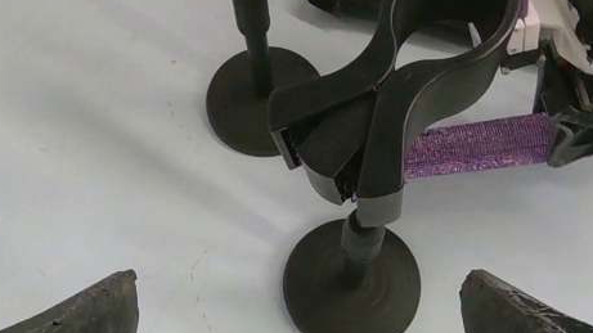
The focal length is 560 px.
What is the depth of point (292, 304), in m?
0.436
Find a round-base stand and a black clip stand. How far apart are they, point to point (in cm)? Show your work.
Round-base stand: at (354, 318), depth ≈ 42.9 cm
Black clip stand: at (266, 67), depth ≈ 46.1 cm
Offset in the image plane ≈ 21.4 cm
Depth offset = 46.1 - 42.9 = 3.2 cm
Straight-line distance = √(offset in the image plane² + depth offset²) = √(21.4² + 3.2²) = 21.6 cm
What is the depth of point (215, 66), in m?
0.529
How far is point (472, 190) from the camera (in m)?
0.477
